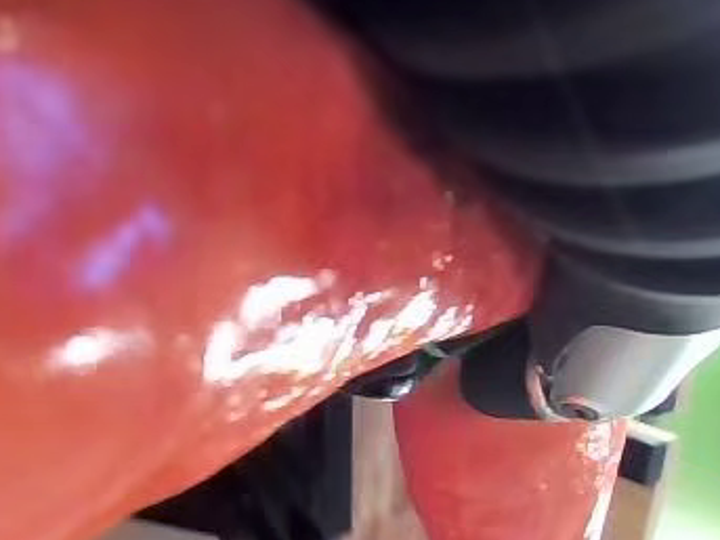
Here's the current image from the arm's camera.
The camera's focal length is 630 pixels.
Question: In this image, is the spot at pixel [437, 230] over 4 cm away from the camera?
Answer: yes

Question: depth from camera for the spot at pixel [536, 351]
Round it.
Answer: Estimated at 11 cm.

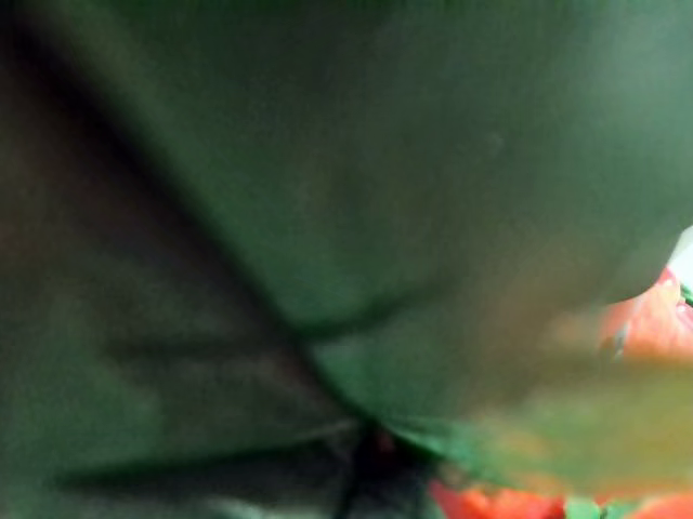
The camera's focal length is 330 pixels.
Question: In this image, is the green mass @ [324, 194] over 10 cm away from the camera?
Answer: no

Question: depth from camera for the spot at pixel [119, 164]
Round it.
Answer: Estimated at 7 cm.

